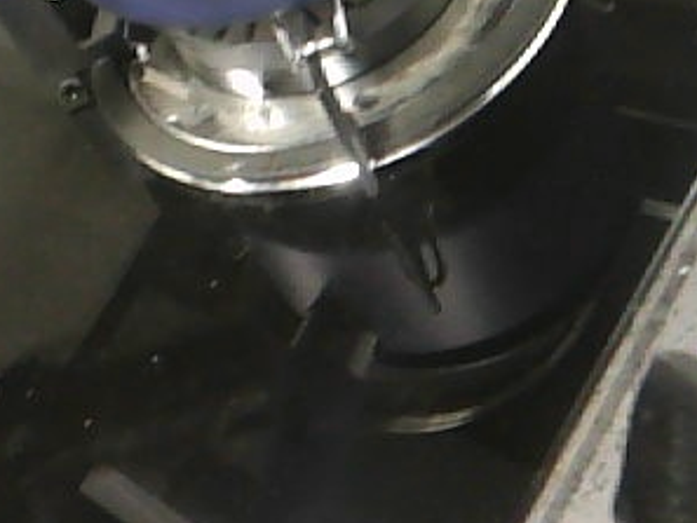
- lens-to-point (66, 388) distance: 13.8 inches.
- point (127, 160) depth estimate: 15.8 inches.
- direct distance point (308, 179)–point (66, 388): 3.9 inches.
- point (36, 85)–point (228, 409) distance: 7.2 inches.
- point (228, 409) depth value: 12.9 inches.
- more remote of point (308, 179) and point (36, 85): Point (36, 85).
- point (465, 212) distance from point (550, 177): 1.0 inches.
